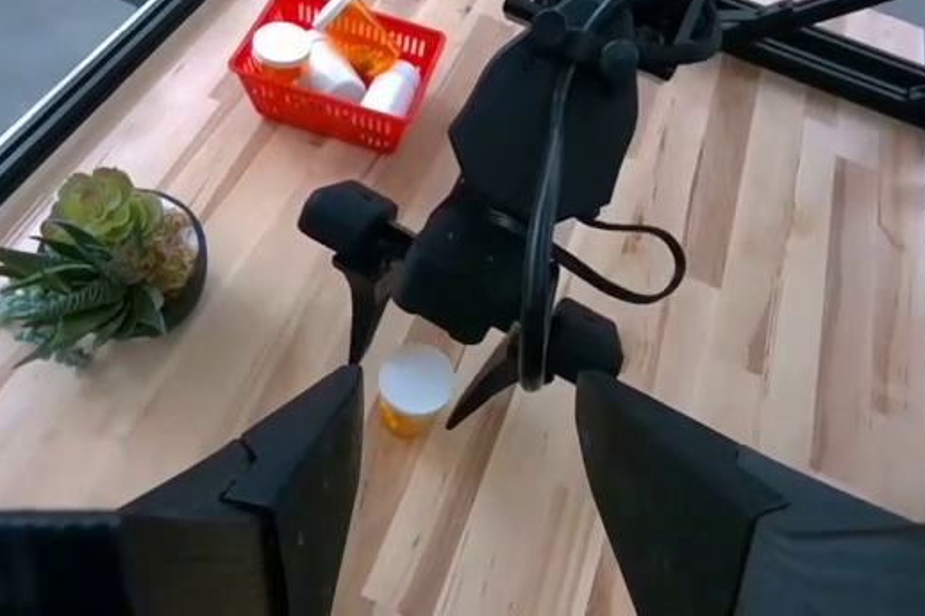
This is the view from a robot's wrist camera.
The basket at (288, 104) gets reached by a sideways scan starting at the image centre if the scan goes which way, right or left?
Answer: Left
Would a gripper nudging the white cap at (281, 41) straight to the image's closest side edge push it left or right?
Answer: Left
